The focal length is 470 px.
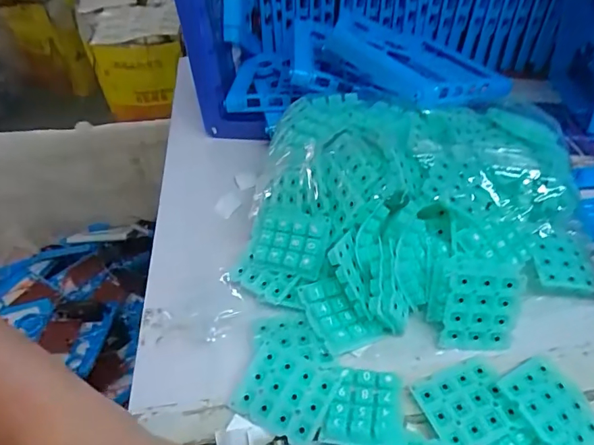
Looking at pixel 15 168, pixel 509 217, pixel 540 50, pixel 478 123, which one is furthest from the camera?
pixel 15 168

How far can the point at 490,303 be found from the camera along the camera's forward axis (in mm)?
322

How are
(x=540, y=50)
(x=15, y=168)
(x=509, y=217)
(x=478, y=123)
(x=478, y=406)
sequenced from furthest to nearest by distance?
(x=15, y=168), (x=540, y=50), (x=478, y=123), (x=509, y=217), (x=478, y=406)

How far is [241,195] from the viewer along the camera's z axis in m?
0.48

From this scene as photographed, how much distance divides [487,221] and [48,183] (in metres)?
1.04

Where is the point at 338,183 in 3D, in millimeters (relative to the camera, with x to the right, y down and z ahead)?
(32, -30, 358)

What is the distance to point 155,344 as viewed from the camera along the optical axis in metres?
0.35

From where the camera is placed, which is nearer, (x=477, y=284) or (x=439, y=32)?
(x=477, y=284)

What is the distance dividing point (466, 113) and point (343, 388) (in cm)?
27.5

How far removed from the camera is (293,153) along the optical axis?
398 mm

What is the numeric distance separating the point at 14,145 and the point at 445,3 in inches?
37.80

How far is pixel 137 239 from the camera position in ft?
3.85

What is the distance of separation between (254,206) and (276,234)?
0.108 feet

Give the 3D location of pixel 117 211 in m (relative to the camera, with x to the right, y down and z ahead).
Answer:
(-0.472, -0.029, 1.225)

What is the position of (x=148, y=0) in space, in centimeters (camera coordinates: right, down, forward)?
(-52.0, -78.1, 164.0)

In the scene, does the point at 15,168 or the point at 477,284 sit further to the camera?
the point at 15,168

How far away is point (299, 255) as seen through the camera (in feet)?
1.18

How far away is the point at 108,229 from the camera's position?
1.21 metres

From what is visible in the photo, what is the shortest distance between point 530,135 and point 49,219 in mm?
1177

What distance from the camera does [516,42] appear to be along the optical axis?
571mm

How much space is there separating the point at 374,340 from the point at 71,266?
0.95 metres

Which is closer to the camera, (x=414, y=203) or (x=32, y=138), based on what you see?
(x=414, y=203)

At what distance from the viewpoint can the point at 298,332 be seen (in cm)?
34.4
